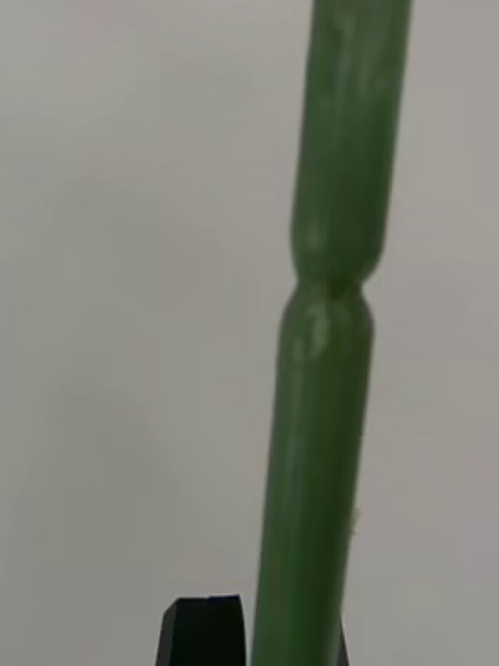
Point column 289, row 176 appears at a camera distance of 37.7 centimetres.
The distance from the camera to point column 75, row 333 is 44.3 centimetres.
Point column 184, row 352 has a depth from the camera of 40.2 centimetres.
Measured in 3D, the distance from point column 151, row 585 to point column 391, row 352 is 18.5 centimetres.
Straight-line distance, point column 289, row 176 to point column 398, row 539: 18.8 centimetres.
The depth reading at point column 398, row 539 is 33.7 centimetres.
